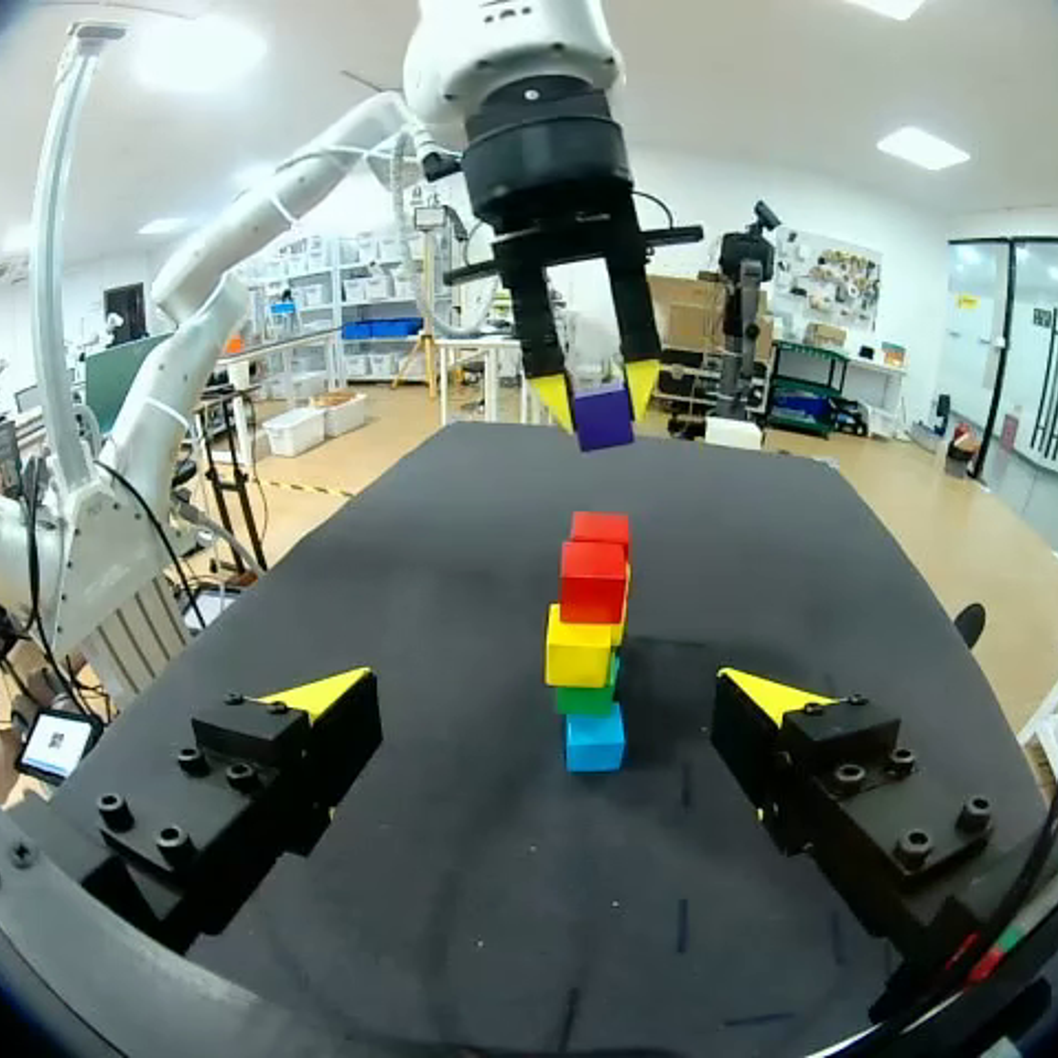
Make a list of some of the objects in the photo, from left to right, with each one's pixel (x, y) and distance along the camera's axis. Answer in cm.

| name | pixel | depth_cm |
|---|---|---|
| white storage bin | [298, 430] | 284.2 |
| white storage bin | [305, 384] | 363.8 |
| white storage bin | [344, 417] | 321.6 |
| green cube | [571, 702] | 23.2 |
| yellow cube | [578, 655] | 21.3 |
| red cube | [587, 525] | 25.0 |
| red cube | [591, 574] | 21.2 |
| blue cube | [594, 743] | 22.3 |

